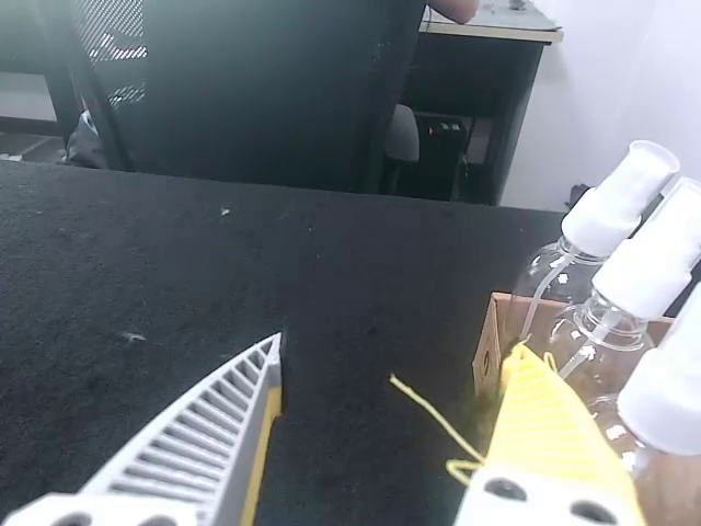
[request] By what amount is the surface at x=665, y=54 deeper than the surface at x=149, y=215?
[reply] Around 80.0cm
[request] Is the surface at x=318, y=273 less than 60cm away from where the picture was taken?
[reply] Yes
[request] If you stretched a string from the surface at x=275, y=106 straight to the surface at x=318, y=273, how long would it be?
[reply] Around 40.6cm
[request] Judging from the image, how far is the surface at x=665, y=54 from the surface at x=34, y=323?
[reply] Around 146.3cm
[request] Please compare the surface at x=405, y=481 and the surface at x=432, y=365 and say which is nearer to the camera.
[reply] The surface at x=405, y=481
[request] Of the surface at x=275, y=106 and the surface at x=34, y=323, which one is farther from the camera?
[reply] The surface at x=275, y=106
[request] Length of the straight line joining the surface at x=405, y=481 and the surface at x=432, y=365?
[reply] Around 8.1cm
